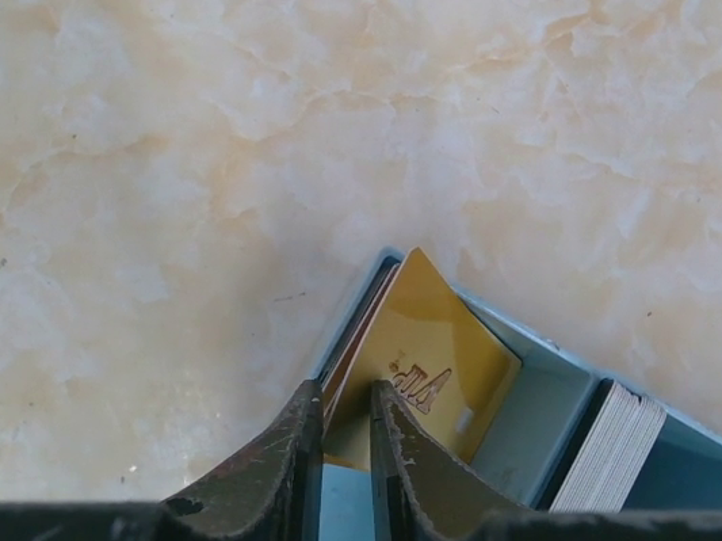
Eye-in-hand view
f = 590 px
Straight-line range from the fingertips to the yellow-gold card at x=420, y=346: three centimetres.
